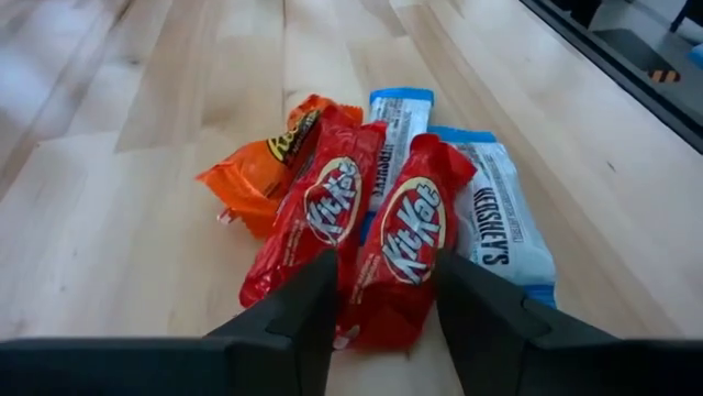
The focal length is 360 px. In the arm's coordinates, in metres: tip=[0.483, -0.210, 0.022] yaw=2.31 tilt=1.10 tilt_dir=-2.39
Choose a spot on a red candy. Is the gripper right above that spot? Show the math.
Red candy: pixel (413, 227)
Where the gripper would land: (387, 263)
Offset right in the image ≈ 0.008 m
Offset up in the image ≈ 0.007 m
Image right, in the arm's axes = (cos(yaw), sin(yaw)) = (cos(2.31), sin(2.31)) = (-0.674, 0.739)
Image up, in the arm's axes = (-sin(yaw), cos(yaw)) = (-0.739, -0.674)
Move = offset right × image right + offset up × image up = 0.008 × (-0.674, 0.739) + 0.007 × (-0.739, -0.674) = (-0.011, 0.001) m
Goal = tip + move = (0.483, -0.210) + (-0.011, 0.001) = (0.472, -0.209) m
Length of the move = √((-0.011)² + 0.001²) = 0.011 m
Lined up (within 0.02 m)? 0.011 < 0.02, so yes
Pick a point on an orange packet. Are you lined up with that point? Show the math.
Orange packet: pixel (249, 179)
Where the gripper would land: (387, 263)
Offset right in the image ≈ -0.049 m
Offset up in the image ≈ 0.037 m
Image right, in the arm's axes = (cos(yaw), sin(yaw)) = (cos(2.31), sin(2.31)) = (-0.674, 0.739)
Image up, in the arm's axes = (-sin(yaw), cos(yaw)) = (-0.739, -0.674)
Move = offset right × image right + offset up × image up = -0.049 × (-0.674, 0.739) + 0.037 × (-0.739, -0.674) = (0.006, -0.061) m
Goal = tip + move = (0.483, -0.210) + (0.006, -0.061) = (0.489, -0.271) m
Length of the move = √(0.006² + (-0.061)²) = 0.061 m
Lined up (within 0.02 m)? 0.061 ≥ 0.02, so no
